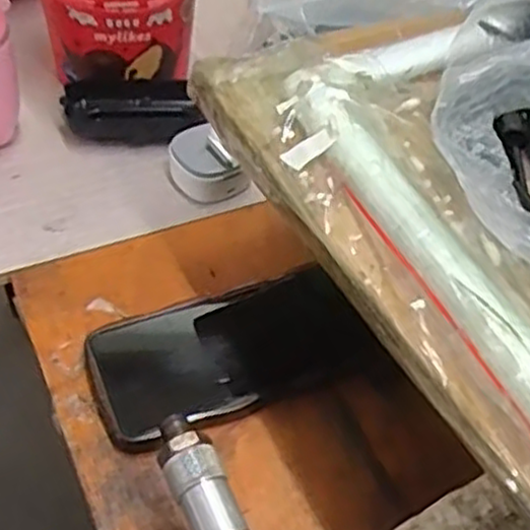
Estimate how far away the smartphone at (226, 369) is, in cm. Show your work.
Opposite edges: (97, 405), (349, 303)
Physical size across the view ~ 15.7 cm
Apparent size = sqrt((349 - 97)**2 + (405 - 303)**2) = 272 px
Focal length ~ 750 px
Depth = focal length * physical size / apparent size = 750 * 15.7 / 272 = 43.3 cm
